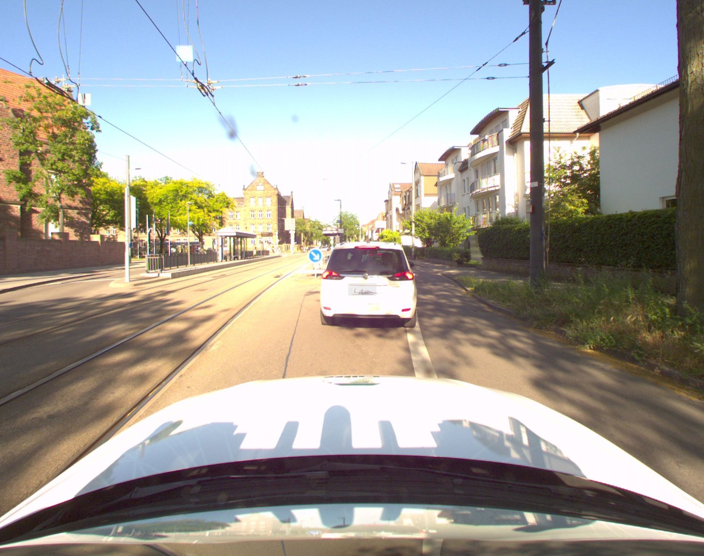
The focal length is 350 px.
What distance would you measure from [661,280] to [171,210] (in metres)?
58.4

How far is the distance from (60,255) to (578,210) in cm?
3284

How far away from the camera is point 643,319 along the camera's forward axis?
4.83 meters

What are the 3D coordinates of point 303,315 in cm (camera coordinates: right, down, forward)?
(-108, 79, 776)

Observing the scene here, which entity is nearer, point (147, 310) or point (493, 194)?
point (147, 310)

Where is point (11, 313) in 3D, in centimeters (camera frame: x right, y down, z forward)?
(-853, 85, 867)

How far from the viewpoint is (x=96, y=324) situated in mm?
7247

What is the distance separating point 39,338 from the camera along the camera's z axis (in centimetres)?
620

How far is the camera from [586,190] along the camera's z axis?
694 inches

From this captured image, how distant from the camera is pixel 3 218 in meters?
30.9

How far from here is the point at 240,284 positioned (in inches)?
587

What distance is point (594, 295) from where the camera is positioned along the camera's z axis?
236 inches

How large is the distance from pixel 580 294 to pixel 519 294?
88.4 inches

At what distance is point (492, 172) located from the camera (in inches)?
1029

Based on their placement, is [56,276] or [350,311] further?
[56,276]

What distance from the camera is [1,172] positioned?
27684 mm

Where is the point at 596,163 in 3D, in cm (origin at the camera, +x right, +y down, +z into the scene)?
(1378, -643, 1917)

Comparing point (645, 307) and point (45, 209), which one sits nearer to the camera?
point (645, 307)

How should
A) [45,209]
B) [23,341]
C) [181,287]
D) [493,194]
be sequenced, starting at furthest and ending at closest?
[45,209], [493,194], [181,287], [23,341]

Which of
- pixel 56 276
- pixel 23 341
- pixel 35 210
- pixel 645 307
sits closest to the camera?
pixel 645 307

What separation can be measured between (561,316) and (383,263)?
3.33 meters

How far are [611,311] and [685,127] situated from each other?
2777 millimetres

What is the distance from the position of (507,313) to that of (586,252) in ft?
18.8
